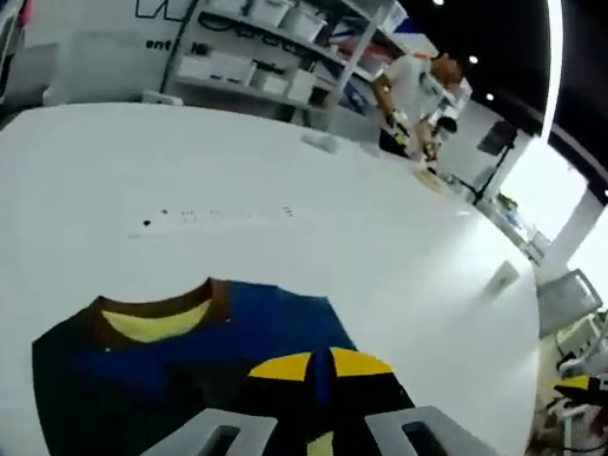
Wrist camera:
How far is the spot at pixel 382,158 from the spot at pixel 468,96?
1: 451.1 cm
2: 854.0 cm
1: 451.1 cm
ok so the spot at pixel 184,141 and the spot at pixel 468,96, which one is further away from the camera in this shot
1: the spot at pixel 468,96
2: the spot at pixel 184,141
1: the spot at pixel 468,96
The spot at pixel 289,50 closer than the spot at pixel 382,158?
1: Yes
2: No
2: No
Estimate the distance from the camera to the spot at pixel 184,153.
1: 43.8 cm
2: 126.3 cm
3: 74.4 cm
1: 43.8 cm
